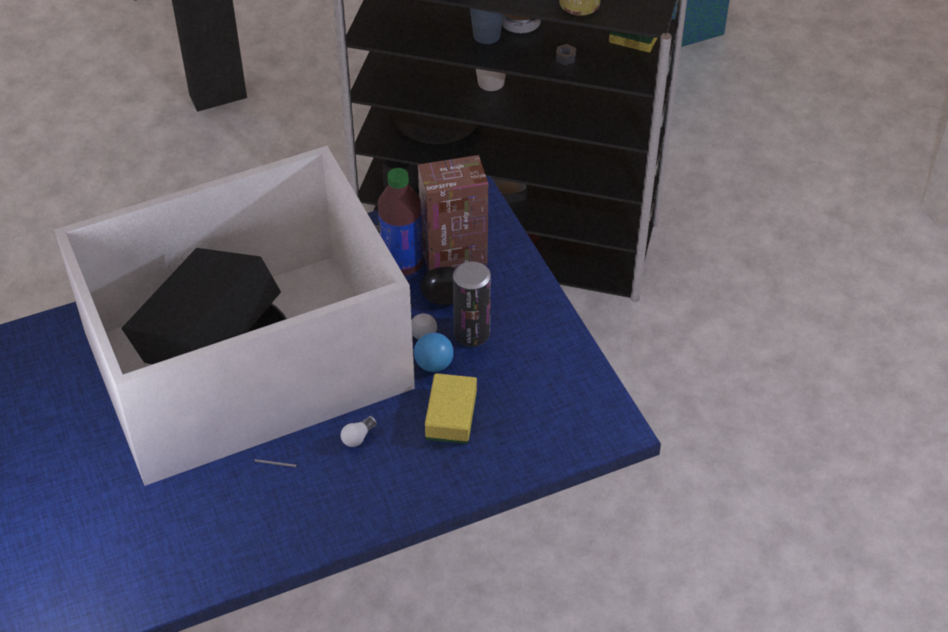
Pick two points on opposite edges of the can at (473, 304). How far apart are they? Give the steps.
Physical size: about 5.2 cm
Edges: (453, 304), (489, 304)
Apparent size = 489 - 453 = 36 px
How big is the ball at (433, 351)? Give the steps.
Physical size: about 5.5 cm
Edges: (433, 333), (433, 371)
Apparent size = 371 - 333 = 38 px
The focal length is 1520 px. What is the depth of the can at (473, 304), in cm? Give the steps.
Depth = focal length * physical size / apparent size = 1520 * 5.2 / 36 = 219.6 cm
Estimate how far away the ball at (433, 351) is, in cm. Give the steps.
Depth = focal length * physical size / apparent size = 1520 * 5.5 / 38 = 220.0 cm
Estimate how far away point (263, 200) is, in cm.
219.9
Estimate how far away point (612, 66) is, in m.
3.117
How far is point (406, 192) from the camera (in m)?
2.221
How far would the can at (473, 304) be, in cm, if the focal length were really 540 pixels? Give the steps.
Depth = focal length * physical size / apparent size = 540 * 5.2 / 36 = 78.0 cm
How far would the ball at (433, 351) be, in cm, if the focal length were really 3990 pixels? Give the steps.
Depth = focal length * physical size / apparent size = 3990 * 5.5 / 38 = 577.5 cm
